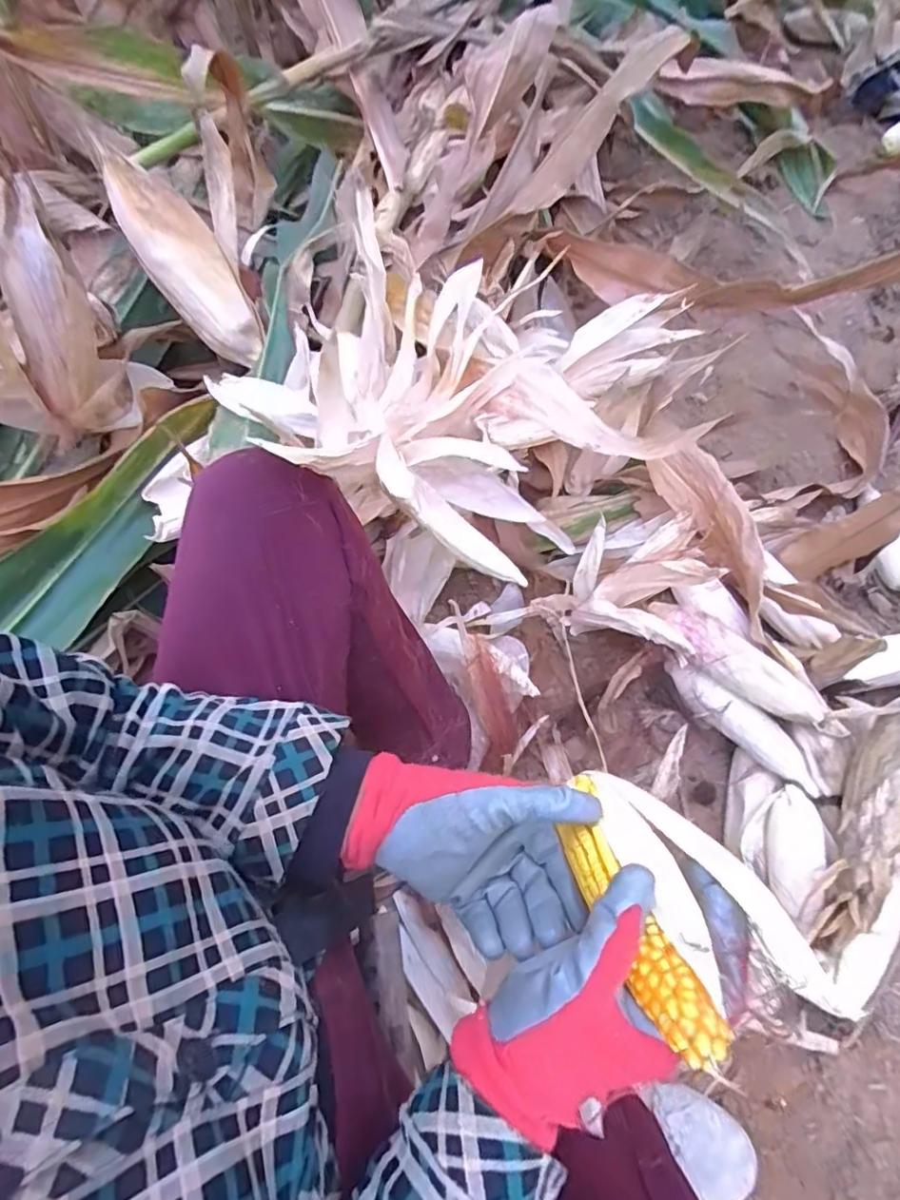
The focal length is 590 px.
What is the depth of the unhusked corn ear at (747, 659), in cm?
69.1
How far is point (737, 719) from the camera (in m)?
0.668
